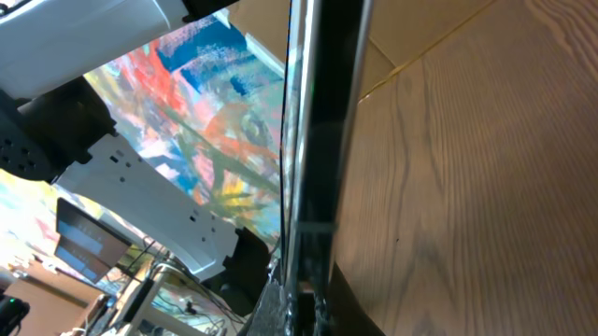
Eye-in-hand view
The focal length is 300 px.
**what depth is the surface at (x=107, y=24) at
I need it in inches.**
Approximately 7.9in.

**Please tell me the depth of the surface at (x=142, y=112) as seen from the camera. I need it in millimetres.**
Depth: 1066mm.

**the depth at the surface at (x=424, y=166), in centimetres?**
It's about 45.0cm away.

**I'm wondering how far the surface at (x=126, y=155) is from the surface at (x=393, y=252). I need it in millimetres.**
About 339mm, straight-line.

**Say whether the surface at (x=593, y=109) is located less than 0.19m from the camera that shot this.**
no

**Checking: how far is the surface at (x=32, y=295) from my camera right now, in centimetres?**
The depth is 322.8cm.

